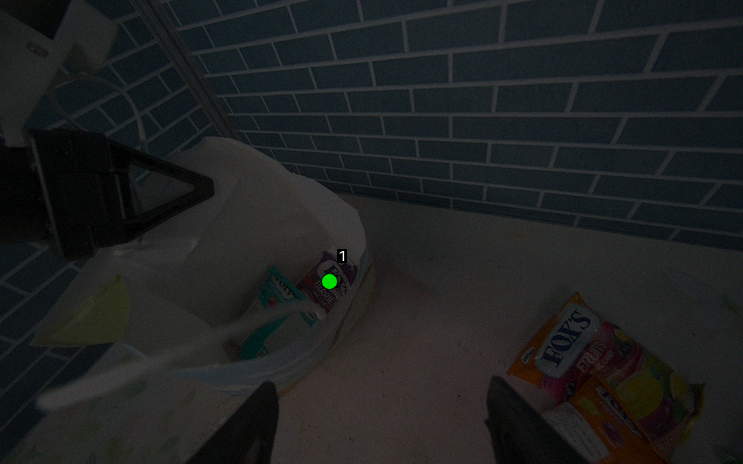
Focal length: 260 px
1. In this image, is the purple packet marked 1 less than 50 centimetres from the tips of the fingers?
Yes.
